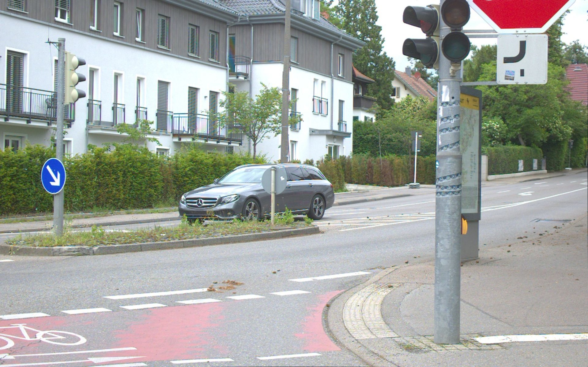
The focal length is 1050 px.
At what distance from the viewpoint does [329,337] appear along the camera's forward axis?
9.60 m

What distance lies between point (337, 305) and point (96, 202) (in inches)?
851

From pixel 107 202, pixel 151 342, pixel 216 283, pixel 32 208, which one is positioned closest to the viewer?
pixel 151 342

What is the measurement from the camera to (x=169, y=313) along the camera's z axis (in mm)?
10730

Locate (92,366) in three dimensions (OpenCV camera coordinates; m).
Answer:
(-1.51, 1.40, 7.92)

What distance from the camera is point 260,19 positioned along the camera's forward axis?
59.3 metres

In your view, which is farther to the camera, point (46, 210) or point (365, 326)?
point (46, 210)

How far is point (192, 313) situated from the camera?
10.7 metres

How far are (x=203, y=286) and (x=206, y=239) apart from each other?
5.77 metres

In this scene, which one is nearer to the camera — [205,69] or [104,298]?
[104,298]

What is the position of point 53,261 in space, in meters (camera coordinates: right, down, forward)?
(-3.62, 1.24, 15.94)

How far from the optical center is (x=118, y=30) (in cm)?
4403

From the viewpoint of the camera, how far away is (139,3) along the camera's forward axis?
4556 cm

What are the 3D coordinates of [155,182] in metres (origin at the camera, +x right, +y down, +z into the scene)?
(-4.48, 0.09, 34.46)

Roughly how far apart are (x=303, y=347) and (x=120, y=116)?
36034 mm

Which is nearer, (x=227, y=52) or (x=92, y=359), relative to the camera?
(x=92, y=359)

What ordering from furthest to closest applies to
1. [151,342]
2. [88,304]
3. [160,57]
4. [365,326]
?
[160,57]
[88,304]
[365,326]
[151,342]

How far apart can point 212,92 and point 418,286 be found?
39.4m

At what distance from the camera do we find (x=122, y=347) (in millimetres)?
8804

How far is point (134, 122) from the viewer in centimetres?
3970

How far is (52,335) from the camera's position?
9259mm

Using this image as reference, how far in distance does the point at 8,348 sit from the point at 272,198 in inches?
654

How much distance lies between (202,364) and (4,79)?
102 feet
